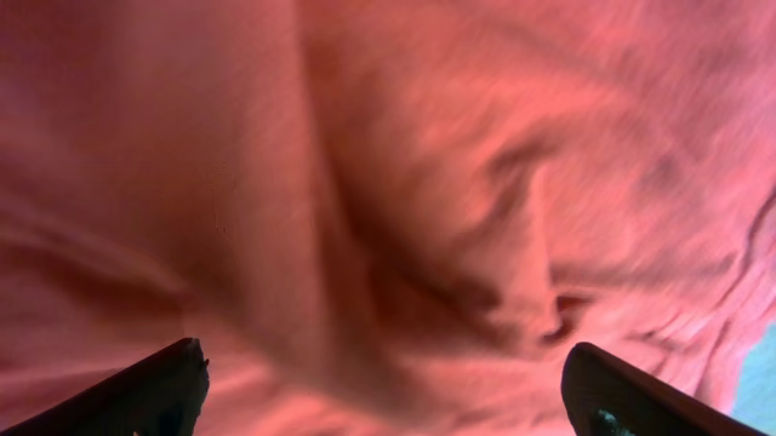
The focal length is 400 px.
[request] How far to the side of the end effector does the fabric at column 397, row 193 lie in meters?
[reply] 0.003 metres to the right
[request] From this vantage point, how far off is the fabric at column 397, row 193 in meters?
[reply] roughly 0.103 metres
[request] Where does the fabric at column 397, row 193 lie vertically with respect to the gripper's line of approach, according to the wrist camera in meters?
[reply] 0.034 metres up
